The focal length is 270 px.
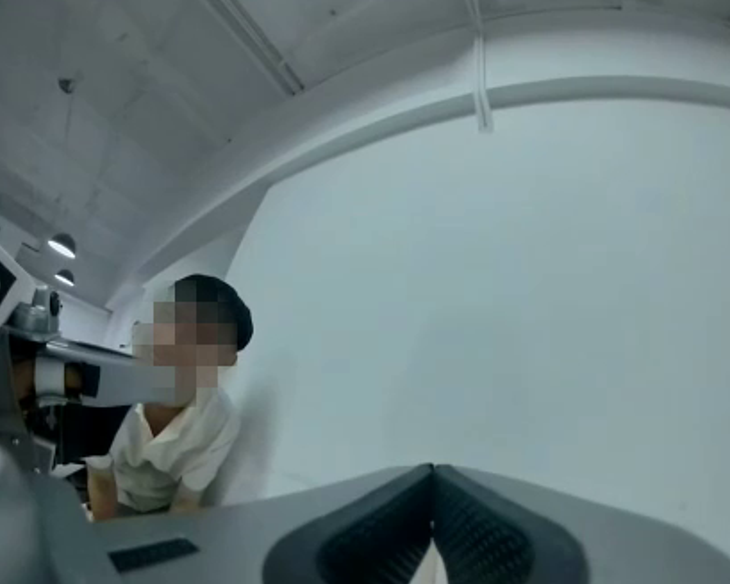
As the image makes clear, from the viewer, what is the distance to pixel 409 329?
1.678ft

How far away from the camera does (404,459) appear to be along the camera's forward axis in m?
0.40

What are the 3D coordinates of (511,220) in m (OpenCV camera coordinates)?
(0.293, -0.157, 0.496)

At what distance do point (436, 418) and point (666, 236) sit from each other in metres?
0.54

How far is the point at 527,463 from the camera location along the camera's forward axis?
287 millimetres

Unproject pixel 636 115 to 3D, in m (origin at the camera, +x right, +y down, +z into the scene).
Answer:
(0.675, -0.526, 0.432)

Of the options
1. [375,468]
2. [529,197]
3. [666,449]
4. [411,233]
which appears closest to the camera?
[666,449]

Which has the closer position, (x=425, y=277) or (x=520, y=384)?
(x=520, y=384)

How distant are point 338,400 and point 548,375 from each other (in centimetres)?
40.5

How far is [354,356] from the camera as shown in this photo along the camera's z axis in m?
0.56

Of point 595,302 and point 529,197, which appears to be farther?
point 529,197

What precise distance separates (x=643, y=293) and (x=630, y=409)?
0.641ft

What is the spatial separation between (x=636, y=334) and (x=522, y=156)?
50.5 centimetres

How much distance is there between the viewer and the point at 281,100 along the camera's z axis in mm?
2367

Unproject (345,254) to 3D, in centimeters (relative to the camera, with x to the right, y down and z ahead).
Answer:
(-5.3, -9.9, 73.3)

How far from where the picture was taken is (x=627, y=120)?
44.2 centimetres

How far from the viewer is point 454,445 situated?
0.36 meters

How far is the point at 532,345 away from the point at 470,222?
12.11 inches

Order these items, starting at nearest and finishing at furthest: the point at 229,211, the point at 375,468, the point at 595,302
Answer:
the point at 595,302, the point at 375,468, the point at 229,211

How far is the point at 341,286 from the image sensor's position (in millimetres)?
682

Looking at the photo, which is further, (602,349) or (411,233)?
(411,233)

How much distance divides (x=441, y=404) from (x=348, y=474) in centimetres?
22.8

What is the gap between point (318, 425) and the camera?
53.5cm
